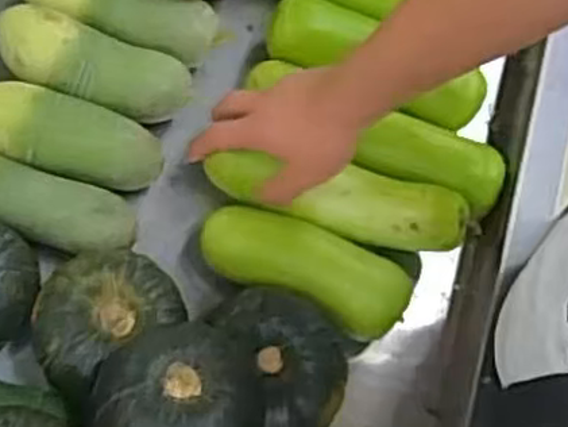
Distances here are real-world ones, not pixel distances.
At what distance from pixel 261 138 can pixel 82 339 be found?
0.195 metres

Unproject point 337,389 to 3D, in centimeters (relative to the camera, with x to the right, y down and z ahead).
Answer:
(3.6, 12.2, 61.8)

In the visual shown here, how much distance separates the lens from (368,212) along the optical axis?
68.0cm

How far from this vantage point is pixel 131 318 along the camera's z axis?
605mm

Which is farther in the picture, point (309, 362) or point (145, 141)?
point (145, 141)

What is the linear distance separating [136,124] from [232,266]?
0.137 meters

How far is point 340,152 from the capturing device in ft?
1.961

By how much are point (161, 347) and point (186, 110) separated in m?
0.266

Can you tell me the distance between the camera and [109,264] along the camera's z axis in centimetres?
61.2

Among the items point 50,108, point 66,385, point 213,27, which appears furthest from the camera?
point 213,27

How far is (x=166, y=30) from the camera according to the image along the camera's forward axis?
0.727 meters

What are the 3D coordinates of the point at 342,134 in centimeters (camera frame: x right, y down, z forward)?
(3.7, -5.2, 58.8)

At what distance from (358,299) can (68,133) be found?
0.254 meters

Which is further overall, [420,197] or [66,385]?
[420,197]

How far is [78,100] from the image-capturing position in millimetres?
676

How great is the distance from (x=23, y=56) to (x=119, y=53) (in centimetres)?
7.9

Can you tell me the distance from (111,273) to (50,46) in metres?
0.202

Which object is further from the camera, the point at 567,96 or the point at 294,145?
the point at 567,96

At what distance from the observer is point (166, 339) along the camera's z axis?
1.766 feet

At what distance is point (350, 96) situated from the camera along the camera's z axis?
0.567 m

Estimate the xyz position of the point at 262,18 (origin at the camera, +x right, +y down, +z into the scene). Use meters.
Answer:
(-0.020, -0.176, 0.792)

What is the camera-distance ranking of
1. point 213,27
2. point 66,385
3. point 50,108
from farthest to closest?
point 213,27 → point 50,108 → point 66,385

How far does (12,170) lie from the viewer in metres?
0.647
